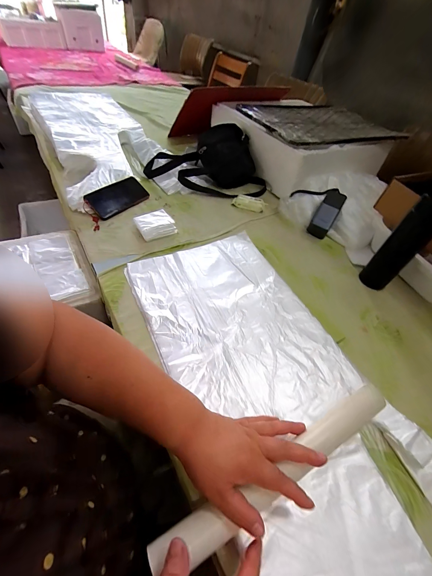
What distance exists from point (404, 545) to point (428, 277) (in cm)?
47.0

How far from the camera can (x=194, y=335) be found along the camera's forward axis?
1.526 ft

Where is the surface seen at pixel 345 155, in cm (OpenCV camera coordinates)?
(39.1, -40.3, 77.9)

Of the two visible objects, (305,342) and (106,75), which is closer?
(305,342)

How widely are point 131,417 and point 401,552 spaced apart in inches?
13.93

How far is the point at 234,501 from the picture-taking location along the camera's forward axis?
0.898 feet

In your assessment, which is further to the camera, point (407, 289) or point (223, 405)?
point (407, 289)

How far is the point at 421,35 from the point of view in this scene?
1289 mm

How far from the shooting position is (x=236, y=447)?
11.66 inches

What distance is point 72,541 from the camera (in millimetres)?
209

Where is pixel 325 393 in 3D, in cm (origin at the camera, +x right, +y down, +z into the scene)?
(17.9, 17.1, 41.9)

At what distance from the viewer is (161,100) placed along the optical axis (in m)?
1.384

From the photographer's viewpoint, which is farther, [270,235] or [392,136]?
[392,136]

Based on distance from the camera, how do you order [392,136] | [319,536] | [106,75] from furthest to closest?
[106,75], [392,136], [319,536]

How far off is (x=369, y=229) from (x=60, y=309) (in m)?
0.723

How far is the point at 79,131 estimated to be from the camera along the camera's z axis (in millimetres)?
919

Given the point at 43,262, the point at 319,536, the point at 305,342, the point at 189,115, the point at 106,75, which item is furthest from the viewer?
the point at 106,75

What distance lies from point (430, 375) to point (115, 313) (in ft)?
1.947

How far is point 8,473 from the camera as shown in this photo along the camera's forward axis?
0.590 ft

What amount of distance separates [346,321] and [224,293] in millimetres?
257

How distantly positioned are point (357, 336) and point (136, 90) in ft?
5.460

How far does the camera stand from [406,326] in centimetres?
54.1

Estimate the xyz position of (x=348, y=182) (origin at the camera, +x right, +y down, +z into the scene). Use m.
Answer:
(0.414, -0.329, 0.799)
